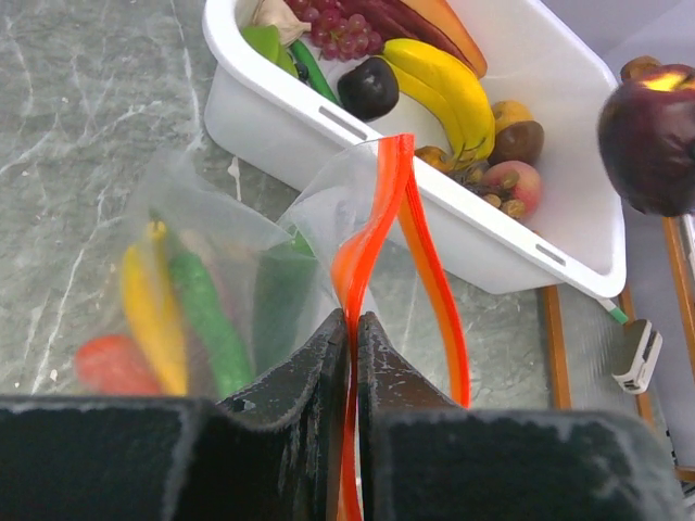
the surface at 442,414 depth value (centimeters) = 3.3
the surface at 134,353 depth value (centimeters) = 34.4
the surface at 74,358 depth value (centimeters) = 32.9
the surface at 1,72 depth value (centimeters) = 36.0
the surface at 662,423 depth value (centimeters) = 66.9
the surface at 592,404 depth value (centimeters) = 57.1
